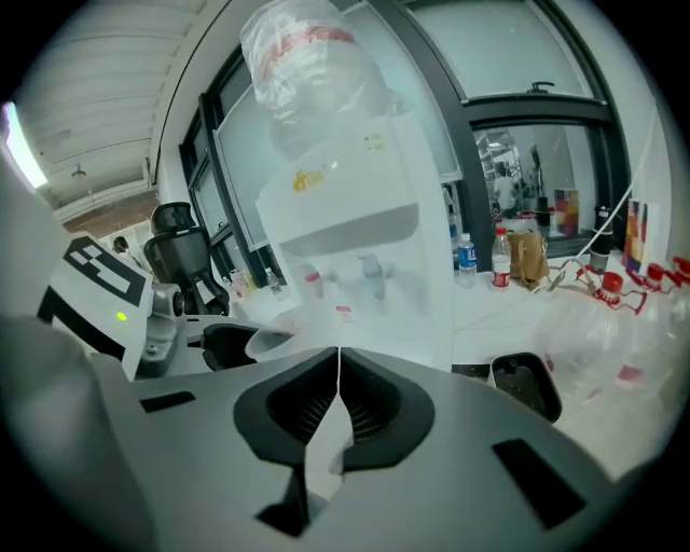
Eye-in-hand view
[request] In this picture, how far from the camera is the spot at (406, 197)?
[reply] 0.157 metres.
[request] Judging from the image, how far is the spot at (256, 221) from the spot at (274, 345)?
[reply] 1.355 metres.
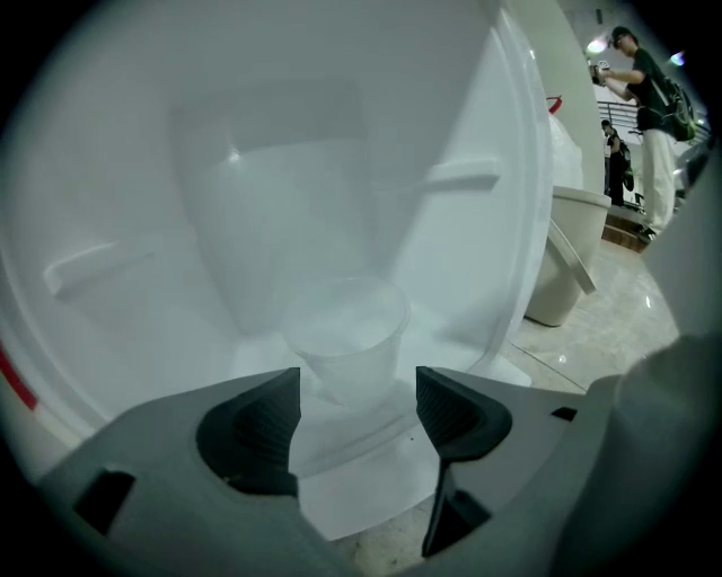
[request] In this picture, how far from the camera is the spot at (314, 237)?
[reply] 0.173 metres.
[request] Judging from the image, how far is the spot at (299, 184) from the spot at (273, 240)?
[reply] 0.061 metres.
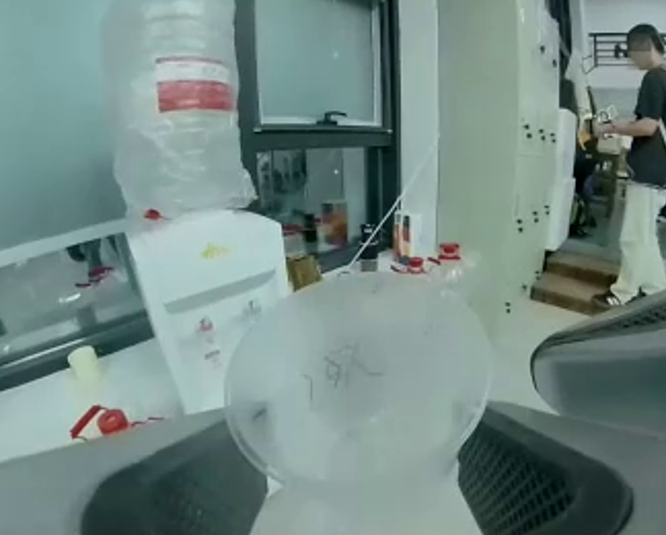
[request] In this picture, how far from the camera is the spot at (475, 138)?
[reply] 1.303 metres.
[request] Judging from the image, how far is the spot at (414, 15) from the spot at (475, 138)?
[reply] 0.762 metres.
